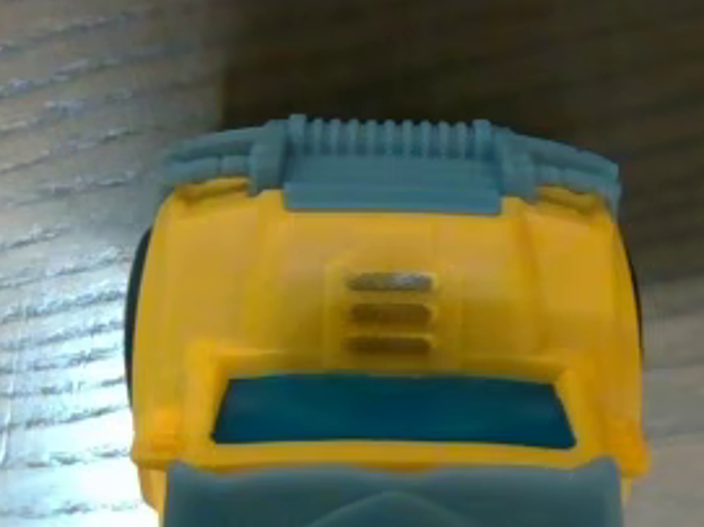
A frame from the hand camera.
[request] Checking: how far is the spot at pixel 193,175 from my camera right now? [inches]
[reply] 3.9in.
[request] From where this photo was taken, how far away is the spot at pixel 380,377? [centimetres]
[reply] 8.5cm.
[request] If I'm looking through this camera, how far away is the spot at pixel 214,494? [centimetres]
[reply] 7.4cm.
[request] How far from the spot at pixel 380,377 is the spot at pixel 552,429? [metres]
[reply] 0.018m.
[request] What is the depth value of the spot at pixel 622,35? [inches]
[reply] 4.8in.
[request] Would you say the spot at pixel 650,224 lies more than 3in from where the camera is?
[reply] Yep.
